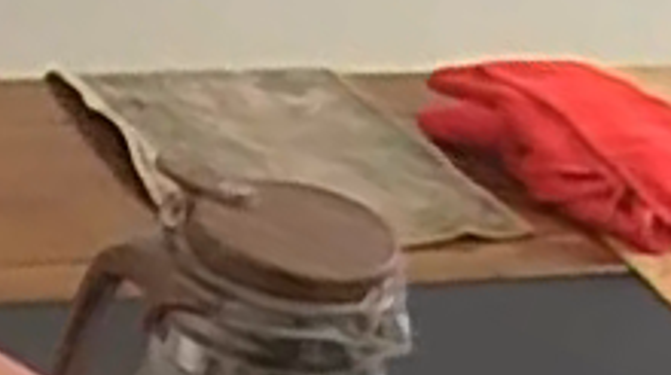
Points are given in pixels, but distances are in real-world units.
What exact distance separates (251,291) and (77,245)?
0.382 m

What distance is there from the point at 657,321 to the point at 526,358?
65 millimetres

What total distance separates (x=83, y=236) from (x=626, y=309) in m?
0.283

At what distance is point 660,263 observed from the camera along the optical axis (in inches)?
34.04

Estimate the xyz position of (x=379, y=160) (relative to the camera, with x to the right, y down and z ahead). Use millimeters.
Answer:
(24, -15, 950)

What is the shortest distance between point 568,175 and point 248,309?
1.318ft

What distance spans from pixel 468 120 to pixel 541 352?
178mm

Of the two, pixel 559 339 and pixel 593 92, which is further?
pixel 593 92

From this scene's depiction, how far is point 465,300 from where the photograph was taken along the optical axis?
0.863m

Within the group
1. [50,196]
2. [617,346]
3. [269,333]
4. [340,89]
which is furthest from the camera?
[340,89]

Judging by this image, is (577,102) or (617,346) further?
(577,102)

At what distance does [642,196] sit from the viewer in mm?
902

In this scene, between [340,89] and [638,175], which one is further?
[340,89]

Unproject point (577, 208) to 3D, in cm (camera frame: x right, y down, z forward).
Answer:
(12.7, 1.1, 90.5)

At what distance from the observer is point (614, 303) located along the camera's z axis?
85.1 cm

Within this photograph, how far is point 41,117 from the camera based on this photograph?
3.128 ft

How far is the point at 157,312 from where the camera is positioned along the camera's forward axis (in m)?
0.572

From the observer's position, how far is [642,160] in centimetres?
90.1

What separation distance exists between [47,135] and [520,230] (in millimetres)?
268

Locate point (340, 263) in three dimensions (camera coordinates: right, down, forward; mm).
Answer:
(1, 24, 542)

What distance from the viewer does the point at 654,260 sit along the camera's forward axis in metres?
0.865

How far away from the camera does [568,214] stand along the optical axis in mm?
902

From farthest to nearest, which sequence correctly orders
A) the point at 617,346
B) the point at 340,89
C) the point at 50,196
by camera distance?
the point at 340,89 > the point at 50,196 > the point at 617,346
